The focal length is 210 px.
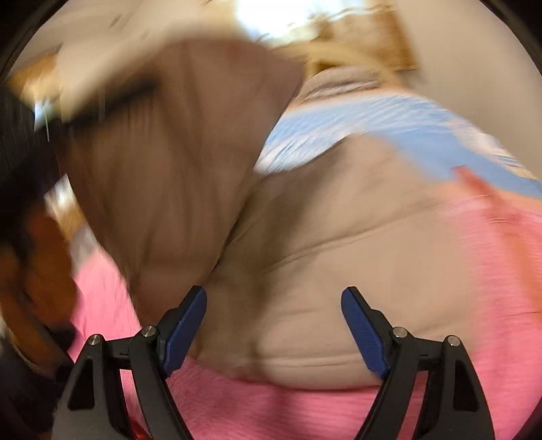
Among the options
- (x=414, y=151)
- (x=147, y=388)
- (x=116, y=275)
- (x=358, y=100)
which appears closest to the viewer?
(x=147, y=388)

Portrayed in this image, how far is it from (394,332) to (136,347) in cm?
9.7

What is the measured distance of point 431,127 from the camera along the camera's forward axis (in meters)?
0.36

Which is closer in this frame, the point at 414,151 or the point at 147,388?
the point at 147,388

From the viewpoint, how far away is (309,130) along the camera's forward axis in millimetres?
628

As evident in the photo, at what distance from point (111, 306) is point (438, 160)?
69.8 centimetres

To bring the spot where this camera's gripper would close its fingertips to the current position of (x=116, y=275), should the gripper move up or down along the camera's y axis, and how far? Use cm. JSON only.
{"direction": "down", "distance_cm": 6.8}

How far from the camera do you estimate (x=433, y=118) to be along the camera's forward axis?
39.7cm

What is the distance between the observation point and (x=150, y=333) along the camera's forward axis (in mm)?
64

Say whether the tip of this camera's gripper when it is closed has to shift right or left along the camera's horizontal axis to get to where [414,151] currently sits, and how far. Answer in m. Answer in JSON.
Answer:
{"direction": "right", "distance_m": 0.274}

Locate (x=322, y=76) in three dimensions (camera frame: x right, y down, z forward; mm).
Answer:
(343, -1094, 1112)

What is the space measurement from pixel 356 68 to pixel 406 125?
1.11 meters

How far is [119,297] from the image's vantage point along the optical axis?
13.12 inches

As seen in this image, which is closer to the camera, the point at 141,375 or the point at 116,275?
the point at 141,375

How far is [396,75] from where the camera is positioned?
1.02 meters

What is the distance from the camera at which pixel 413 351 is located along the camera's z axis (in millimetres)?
52

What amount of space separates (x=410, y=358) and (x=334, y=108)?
0.98 m

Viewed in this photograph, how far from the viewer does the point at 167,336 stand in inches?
2.51

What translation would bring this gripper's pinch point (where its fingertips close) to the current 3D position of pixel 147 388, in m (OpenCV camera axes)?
(-0.036, 0.007, -0.092)

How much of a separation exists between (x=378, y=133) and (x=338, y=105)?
0.52 meters

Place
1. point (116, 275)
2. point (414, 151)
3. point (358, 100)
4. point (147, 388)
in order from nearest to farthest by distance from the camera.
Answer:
point (147, 388), point (414, 151), point (116, 275), point (358, 100)

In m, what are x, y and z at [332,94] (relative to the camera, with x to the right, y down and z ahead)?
(0.387, -0.902, 1.086)

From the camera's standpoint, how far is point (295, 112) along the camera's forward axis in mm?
1000

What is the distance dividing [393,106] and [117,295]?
1.02 metres

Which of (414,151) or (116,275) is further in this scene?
(116,275)

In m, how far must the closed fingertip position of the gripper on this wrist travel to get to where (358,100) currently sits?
1.05

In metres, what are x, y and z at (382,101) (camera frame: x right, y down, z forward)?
(0.469, -0.567, 0.664)
